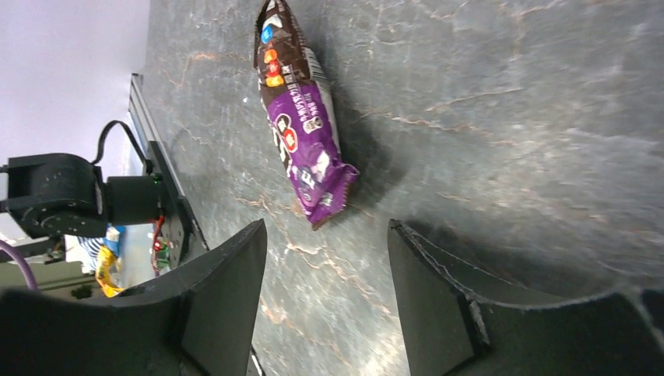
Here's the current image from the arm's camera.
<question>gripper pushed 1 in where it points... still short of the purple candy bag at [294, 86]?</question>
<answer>Yes</answer>
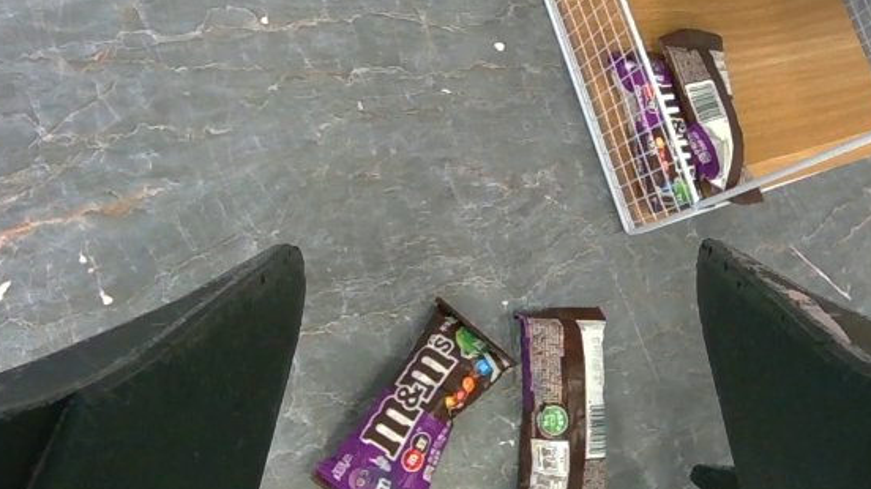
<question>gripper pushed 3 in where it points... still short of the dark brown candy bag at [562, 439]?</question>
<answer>No</answer>
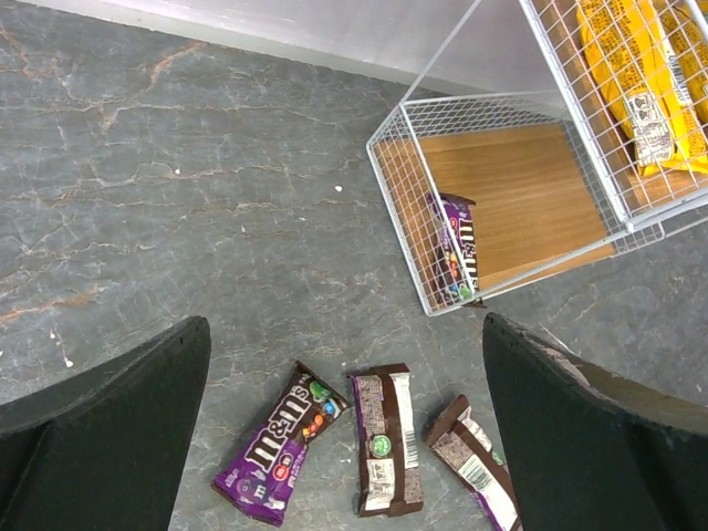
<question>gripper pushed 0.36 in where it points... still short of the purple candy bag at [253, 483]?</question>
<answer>Yes</answer>
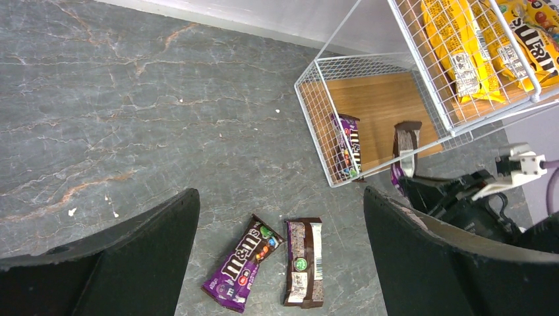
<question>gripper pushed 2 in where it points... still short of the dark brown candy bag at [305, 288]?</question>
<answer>No</answer>
